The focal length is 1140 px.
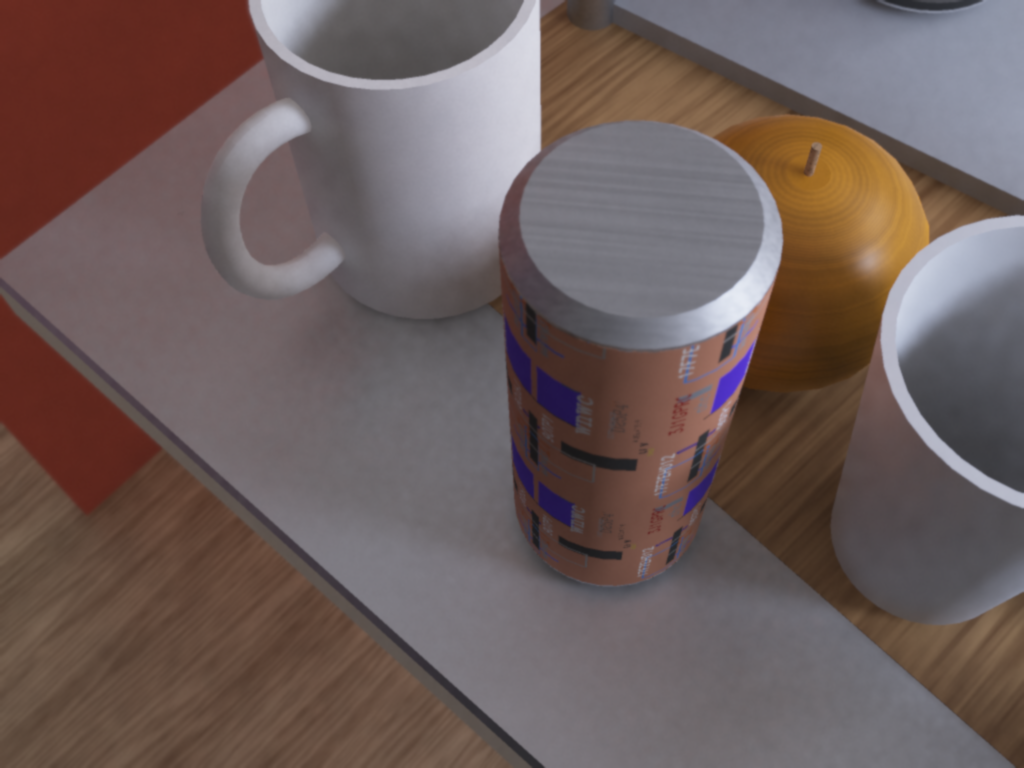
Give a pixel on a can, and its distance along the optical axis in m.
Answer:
[628,337], 0.201 m

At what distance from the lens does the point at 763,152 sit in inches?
11.75

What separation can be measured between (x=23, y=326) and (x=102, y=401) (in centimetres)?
15.0

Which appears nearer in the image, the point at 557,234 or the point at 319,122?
the point at 557,234

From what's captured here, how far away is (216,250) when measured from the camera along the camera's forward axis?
299mm

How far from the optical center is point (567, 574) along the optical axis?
12.25 inches

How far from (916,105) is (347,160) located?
0.666ft

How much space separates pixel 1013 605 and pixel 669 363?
0.162m

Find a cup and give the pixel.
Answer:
[972,395]

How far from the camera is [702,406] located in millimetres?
227

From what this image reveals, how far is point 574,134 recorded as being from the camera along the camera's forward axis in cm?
22.3

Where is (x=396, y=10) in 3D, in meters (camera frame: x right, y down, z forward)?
(-0.034, -0.111, 0.341)

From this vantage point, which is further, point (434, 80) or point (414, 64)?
point (414, 64)

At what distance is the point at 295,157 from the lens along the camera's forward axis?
322 millimetres

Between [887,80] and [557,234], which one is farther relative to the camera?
[887,80]

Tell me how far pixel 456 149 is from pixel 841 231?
0.100 metres

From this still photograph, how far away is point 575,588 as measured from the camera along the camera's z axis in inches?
12.45

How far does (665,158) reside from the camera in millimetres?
217

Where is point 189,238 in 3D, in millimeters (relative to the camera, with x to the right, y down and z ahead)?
(-107, -48, 378)
